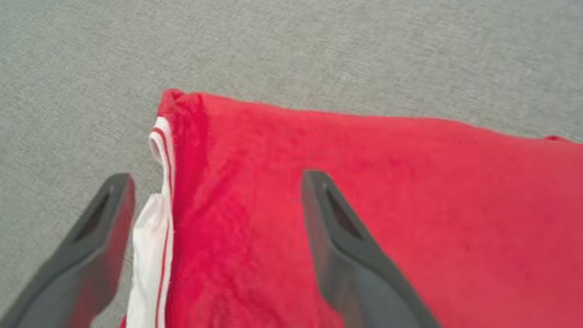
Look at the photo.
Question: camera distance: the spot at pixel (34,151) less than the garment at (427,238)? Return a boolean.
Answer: False

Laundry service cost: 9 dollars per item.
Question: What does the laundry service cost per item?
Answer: It costs 9 dollars per item.

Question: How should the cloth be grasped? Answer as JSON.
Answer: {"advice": "Pinch an edge gently, lift slowly and avoid snagging the fabric."}

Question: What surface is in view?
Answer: It is a plain grey surface with a fine, textured look.

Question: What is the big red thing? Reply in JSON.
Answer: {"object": "piece of red fabric, possibly a garment"}

